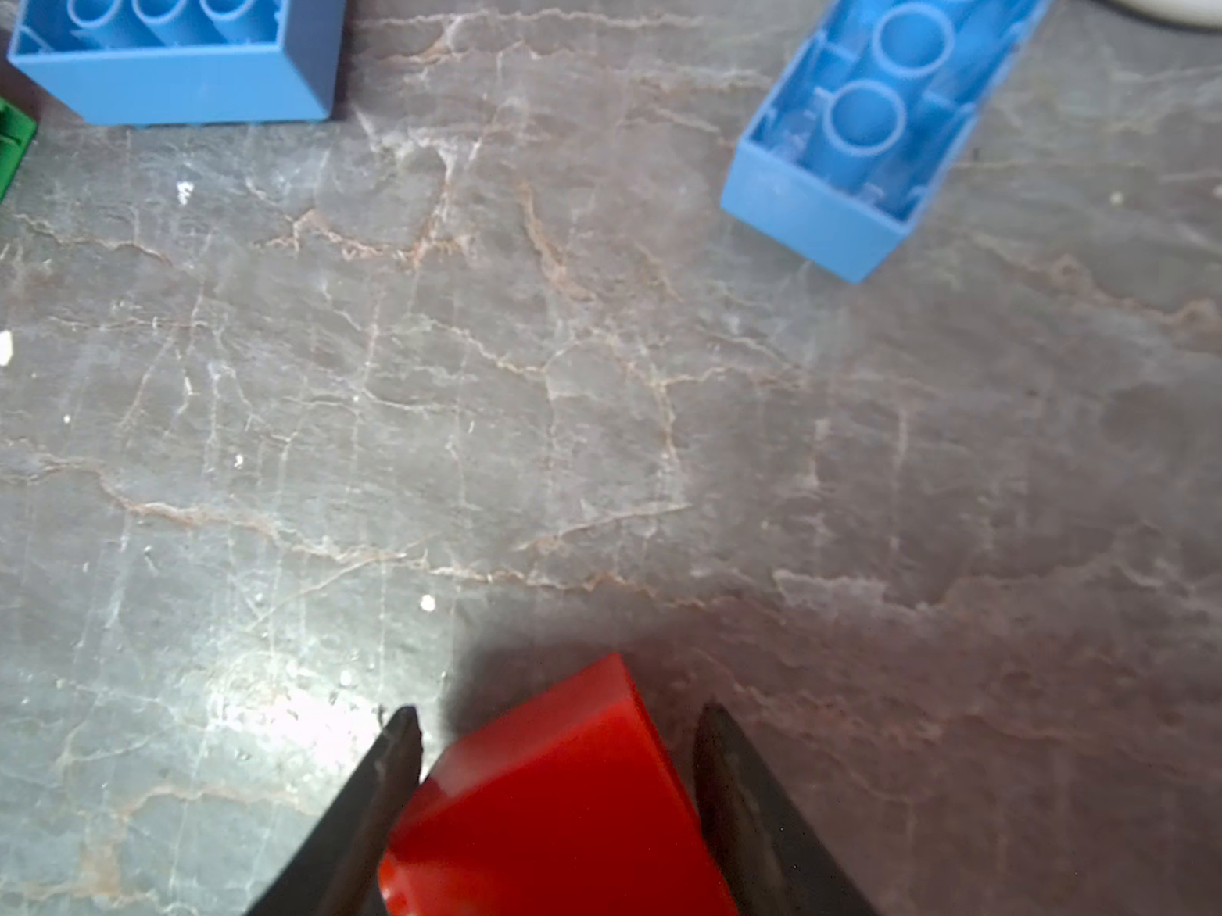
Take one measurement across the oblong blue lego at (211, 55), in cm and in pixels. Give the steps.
True size ≈ 6.9 cm
Endpoints: (8, 55), (338, 55)
Apparent size = 338 - 8 = 330 px
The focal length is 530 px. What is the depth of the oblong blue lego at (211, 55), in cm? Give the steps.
Distance = focal length · true size / apparent size = 530 · 6.9 / 330 = 11.1 cm
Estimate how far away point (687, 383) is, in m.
0.11
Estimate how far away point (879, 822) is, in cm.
9.5
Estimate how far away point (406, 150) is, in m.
0.13
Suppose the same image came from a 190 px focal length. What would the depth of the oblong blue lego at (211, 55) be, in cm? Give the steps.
Distance = focal length · true size / apparent size = 190 · 6.9 / 330 = 4.0 cm
